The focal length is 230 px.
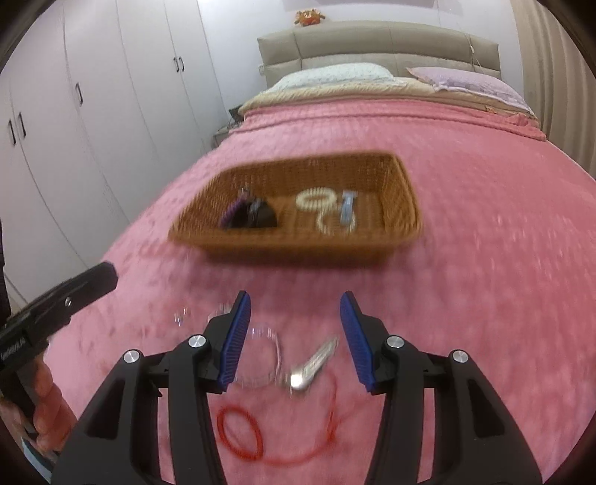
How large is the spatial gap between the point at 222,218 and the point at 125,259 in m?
0.233

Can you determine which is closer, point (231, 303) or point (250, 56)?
point (231, 303)

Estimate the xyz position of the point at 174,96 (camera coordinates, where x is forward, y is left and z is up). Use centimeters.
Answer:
(118.4, 84.8, 100.8)

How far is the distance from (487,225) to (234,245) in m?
0.323

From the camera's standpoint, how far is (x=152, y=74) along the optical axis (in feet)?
3.068

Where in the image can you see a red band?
[242,429]

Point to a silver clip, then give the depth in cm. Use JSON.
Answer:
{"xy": [313, 368], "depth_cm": 16.5}

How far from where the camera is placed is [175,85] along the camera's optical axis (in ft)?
3.802

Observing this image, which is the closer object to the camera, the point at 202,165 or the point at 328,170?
the point at 328,170

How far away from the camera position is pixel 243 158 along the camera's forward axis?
588 millimetres

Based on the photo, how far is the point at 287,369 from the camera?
6.61 inches

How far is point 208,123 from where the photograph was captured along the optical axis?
160.3 centimetres

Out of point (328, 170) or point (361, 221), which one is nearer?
point (361, 221)

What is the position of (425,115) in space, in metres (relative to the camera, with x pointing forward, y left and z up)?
(0.700, -0.502, 0.498)

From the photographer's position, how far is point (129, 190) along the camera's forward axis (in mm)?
980

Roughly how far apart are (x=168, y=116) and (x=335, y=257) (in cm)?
155.3

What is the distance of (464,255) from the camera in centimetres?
21.2

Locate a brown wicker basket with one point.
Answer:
(298,250)

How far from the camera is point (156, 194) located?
1.185 metres

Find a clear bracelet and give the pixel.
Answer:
(261, 354)

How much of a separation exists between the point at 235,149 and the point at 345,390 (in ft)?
2.366
